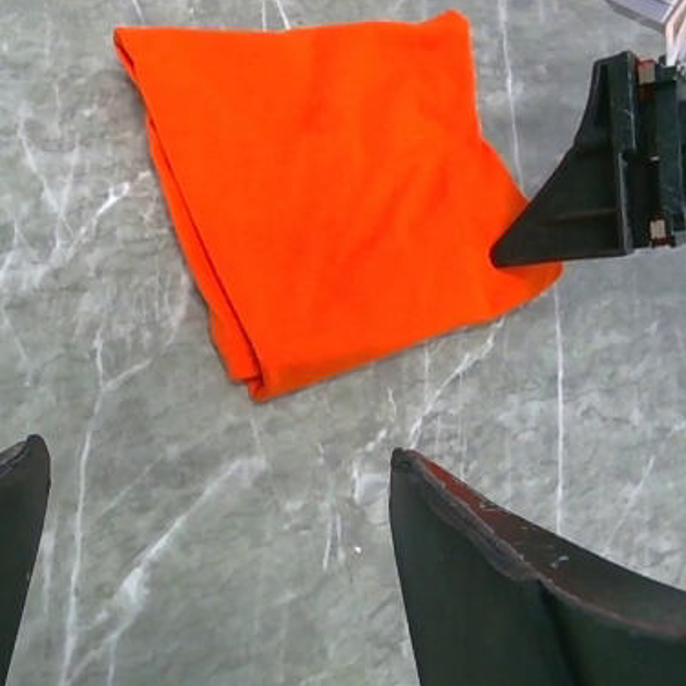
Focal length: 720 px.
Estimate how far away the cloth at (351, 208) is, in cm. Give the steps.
Real span: about 20.3 cm
Edge pixels: (287, 31), (402, 349)
Span in the image = sqrt((402 - 287)^2 + (349 - 31)^2) = 338 px
Distance from the camera = focal length * real span / span in the image = 720 * 20.3 / 338 = 43.2 cm
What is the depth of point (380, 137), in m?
0.44
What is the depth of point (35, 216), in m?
0.35
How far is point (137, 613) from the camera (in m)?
0.32
